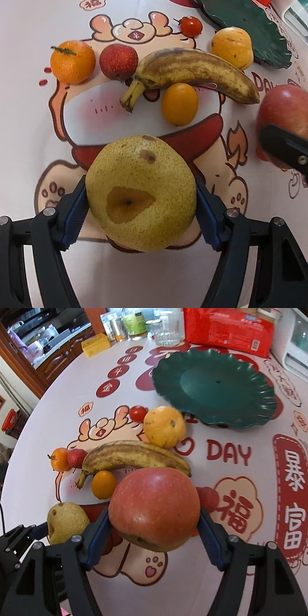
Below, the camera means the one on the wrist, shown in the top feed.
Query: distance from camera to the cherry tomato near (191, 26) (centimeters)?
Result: Maybe 16.8 centimeters.
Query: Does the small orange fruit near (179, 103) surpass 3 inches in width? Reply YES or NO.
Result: NO
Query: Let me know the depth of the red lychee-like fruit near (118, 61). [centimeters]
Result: Maybe 12.5 centimeters.
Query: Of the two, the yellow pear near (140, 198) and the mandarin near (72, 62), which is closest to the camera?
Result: The yellow pear sits closer.
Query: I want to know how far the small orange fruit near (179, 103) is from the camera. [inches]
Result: About 5.2 inches.
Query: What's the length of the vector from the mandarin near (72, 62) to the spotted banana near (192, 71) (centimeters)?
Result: Close to 10.0 centimeters.
